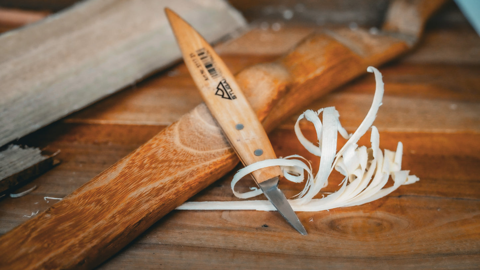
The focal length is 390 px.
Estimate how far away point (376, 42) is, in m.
0.317
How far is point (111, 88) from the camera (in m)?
0.311
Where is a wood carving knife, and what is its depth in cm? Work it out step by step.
Location: (232, 112)
Opposite edges: (167, 8), (301, 232)
Size in pixels = sqrt((301 - 167)^2 + (232 - 8)^2) = 261 px
Actual size: about 16.0 cm
Distance from the camera = focal length * actual size / size in pixels = 390 * 16.0 / 261 = 23.9 cm
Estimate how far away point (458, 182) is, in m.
0.251
